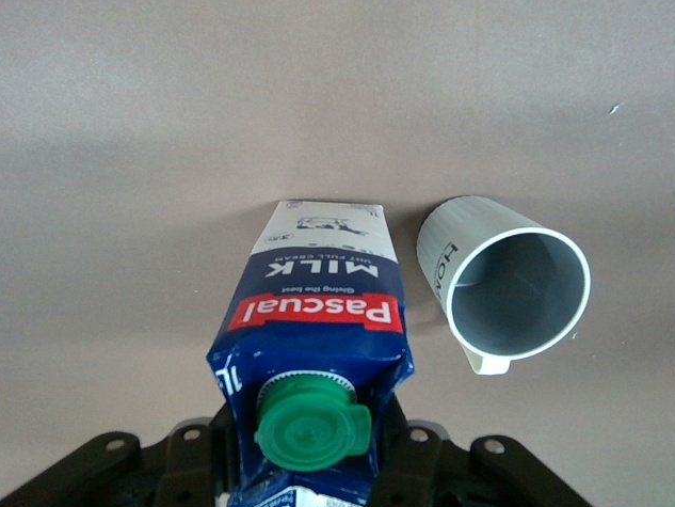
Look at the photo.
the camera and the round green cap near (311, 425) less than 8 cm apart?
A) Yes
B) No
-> B
